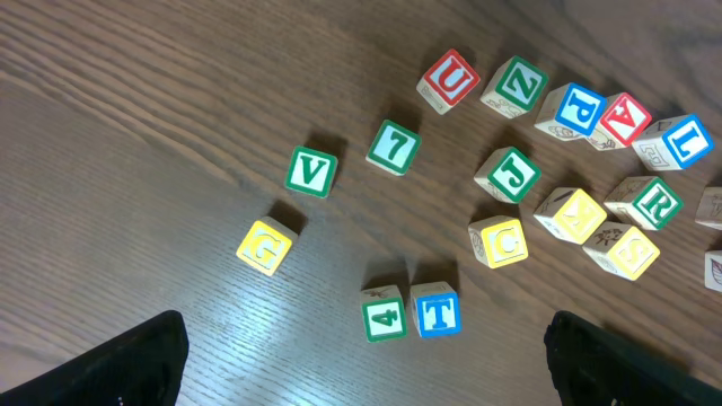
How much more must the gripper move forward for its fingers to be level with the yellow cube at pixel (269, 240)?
5.8 inches.
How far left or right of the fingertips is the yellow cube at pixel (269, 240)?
Left by 2.6 inches.
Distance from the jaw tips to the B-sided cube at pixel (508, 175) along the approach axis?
6.8 inches.
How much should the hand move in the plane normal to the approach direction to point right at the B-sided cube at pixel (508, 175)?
Right by 4.1 inches, down by 1.0 inches.
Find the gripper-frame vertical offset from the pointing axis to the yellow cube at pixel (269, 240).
Down by 2.5 inches.
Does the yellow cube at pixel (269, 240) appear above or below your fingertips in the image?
Above.
